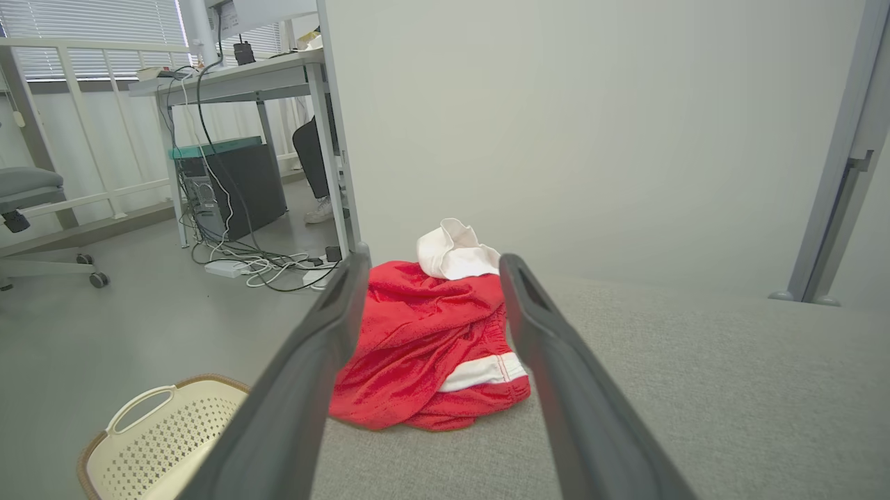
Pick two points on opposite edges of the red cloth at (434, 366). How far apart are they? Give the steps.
True size ≈ 12.2 cm
Edges: (425, 428), (447, 280)
Size in the image = √((447 − 425)² + (428 − 280)²) = 150 px
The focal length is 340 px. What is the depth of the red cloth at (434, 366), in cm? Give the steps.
Distance from the camera = focal length × true size / size in the image = 340 × 12.2 / 150 = 27.7 cm
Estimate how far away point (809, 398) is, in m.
0.248
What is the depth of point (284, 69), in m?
1.063
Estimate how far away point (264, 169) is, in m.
1.966
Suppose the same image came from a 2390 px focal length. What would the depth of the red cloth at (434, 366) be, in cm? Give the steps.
Distance from the camera = focal length × true size / size in the image = 2390 × 12.2 / 150 = 194.4 cm
